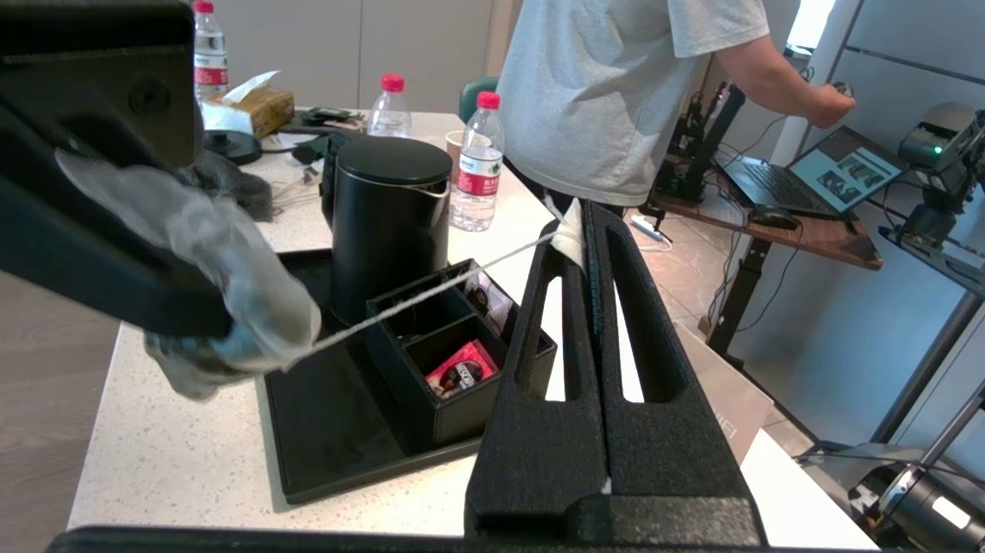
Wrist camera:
Operator: Does a 20 centimeters opening suffice to grasp the kettle seen at x=387, y=220 across its width?
Robot: Yep
Operator: What does the kettle seen at x=387, y=220 measure lengthwise? No need to be exact. Use a full sentence.
Robot: In the real world, the longest dimension of the kettle seen at x=387, y=220 is about 17 centimeters.
Operator: I want to know how far the black tray seen at x=332, y=434 is from the camera. No need to be exact. Use a full sentence.
Robot: From the lens, the black tray seen at x=332, y=434 is about 48 centimeters away.
Operator: how far is the black tray seen at x=332, y=434 from the kettle seen at x=387, y=220 in real life
No need to be exact. Use a full sentence.
Robot: A string stretched from the kettle seen at x=387, y=220 to the black tray seen at x=332, y=434 would measure 21 centimeters.
